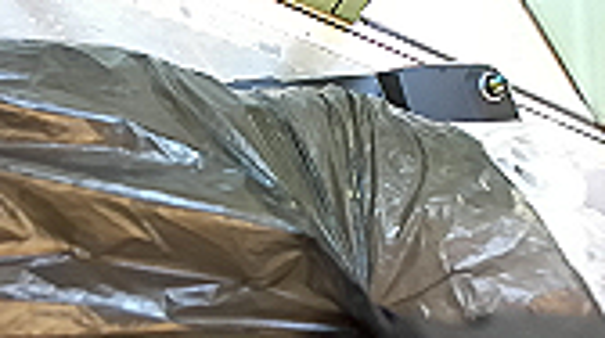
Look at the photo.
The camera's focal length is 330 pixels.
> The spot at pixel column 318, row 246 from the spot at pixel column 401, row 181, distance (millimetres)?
54 millimetres
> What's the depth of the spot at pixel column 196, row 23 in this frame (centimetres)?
78.9 centimetres
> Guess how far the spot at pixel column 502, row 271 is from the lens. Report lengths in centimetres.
13.2 centimetres
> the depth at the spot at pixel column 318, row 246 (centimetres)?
11.4 centimetres
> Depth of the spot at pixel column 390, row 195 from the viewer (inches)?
5.5 inches
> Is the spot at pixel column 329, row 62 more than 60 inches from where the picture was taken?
nope
